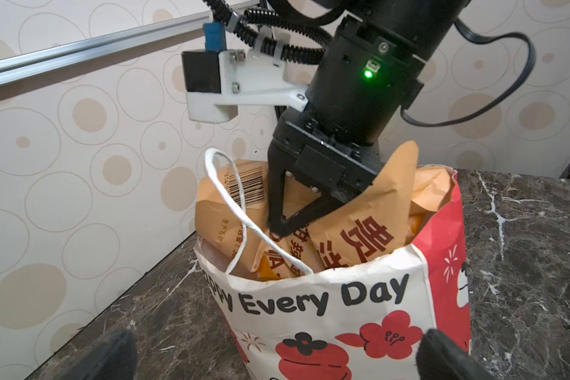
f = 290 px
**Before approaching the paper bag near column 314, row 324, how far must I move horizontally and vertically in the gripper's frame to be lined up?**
Shift 2.6 cm to the right and 7.5 cm down.

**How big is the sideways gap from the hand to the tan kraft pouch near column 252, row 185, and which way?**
Around 1.7 cm to the left.

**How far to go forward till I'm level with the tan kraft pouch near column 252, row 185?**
13.7 cm in the pointing direction.

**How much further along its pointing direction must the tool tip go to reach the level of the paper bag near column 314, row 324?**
6.7 cm in the pointing direction.

